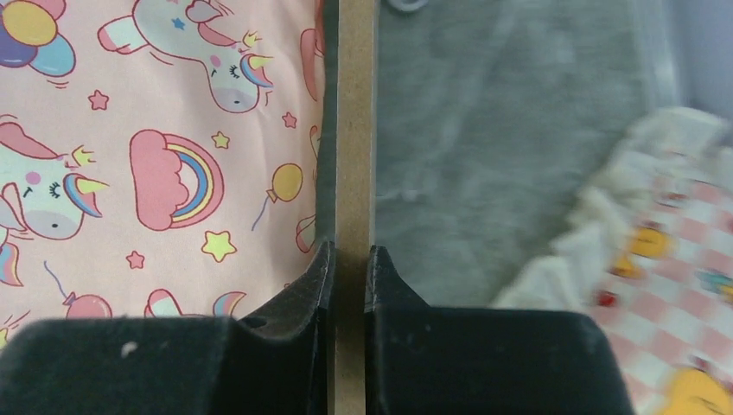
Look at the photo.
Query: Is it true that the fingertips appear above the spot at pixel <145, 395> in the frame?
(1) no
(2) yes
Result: (2)
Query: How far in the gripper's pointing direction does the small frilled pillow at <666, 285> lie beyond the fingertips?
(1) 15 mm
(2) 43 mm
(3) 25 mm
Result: (3)
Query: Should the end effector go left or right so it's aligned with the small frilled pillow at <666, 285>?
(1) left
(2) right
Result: (2)
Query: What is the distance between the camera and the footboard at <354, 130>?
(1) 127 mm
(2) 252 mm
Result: (1)
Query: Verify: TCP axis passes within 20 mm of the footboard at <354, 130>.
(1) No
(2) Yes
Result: (1)
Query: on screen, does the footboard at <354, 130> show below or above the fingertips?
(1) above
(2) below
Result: (1)
